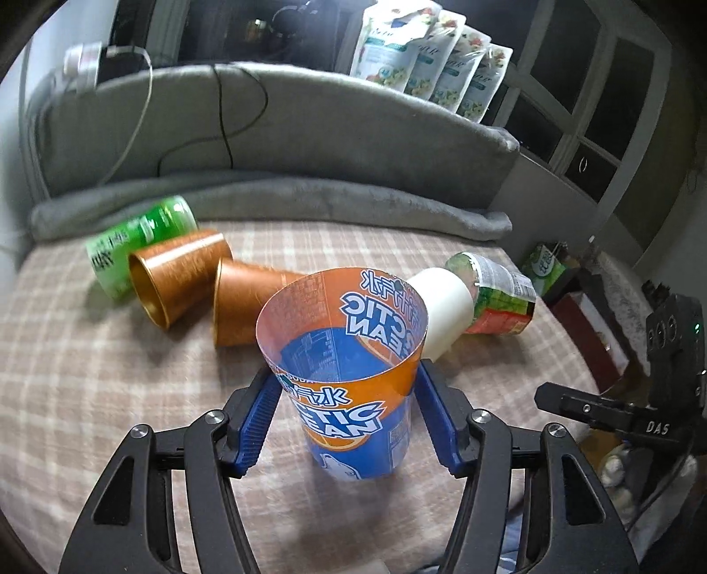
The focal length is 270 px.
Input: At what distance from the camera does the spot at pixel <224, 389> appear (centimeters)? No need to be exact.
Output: About 18 cm
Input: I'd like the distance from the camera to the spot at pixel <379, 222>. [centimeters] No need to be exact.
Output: About 38 cm
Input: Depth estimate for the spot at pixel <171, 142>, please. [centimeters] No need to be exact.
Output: About 25 cm
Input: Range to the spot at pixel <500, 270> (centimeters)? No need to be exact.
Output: About 24 cm
